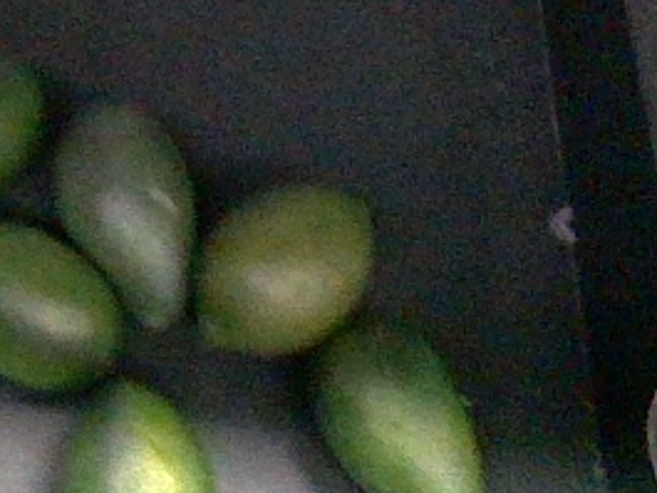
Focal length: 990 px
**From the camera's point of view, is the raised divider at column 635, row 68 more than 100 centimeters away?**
no

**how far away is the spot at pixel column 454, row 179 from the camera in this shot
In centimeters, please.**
51.9 centimeters

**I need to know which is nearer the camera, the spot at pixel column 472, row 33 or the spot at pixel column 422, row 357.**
the spot at pixel column 422, row 357

